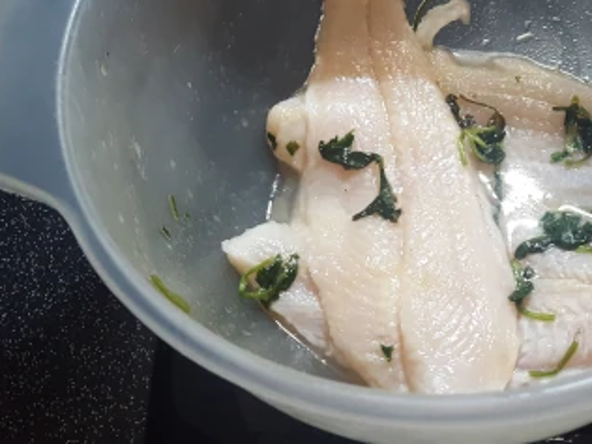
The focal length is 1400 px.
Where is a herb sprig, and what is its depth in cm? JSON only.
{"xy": [358, 163], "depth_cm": 49.0}
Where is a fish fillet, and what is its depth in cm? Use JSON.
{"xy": [439, 220], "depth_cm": 47.5}
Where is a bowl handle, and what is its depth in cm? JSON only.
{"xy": [25, 75], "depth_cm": 40.4}
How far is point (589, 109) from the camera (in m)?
0.514
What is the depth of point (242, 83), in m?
0.509
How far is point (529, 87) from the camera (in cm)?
51.9
